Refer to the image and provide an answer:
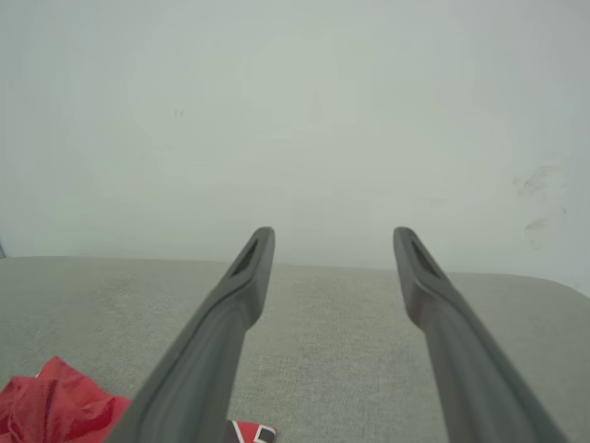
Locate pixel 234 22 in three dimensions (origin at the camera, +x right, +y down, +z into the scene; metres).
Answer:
(-0.117, -0.384, 0.583)

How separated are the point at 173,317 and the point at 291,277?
170 millimetres

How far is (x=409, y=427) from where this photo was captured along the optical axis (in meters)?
0.23

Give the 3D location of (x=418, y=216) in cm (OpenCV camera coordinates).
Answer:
(26.5, -1.0, 62.3)

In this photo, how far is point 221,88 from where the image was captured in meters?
0.63

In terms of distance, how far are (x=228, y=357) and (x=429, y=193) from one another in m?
0.61

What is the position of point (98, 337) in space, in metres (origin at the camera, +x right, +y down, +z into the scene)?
(-0.225, 0.133, 0.365)

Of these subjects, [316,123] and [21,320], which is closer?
[21,320]

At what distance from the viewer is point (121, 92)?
0.69m

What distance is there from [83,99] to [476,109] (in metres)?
0.84

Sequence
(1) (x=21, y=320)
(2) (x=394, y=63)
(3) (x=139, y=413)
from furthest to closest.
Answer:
(2) (x=394, y=63) > (1) (x=21, y=320) > (3) (x=139, y=413)

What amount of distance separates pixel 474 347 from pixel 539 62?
0.66 m

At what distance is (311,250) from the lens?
27.79 inches

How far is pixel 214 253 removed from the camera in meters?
0.77

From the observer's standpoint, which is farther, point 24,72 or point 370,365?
point 24,72

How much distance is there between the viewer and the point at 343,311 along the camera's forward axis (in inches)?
14.84

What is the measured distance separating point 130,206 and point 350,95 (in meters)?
0.59

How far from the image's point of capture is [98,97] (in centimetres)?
70.6

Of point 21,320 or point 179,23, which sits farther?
point 179,23

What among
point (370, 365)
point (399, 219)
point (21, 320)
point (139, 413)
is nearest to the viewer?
point (139, 413)

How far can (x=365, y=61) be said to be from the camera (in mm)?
548

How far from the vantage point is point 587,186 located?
1.709 feet

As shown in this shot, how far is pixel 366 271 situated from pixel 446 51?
1.386 ft
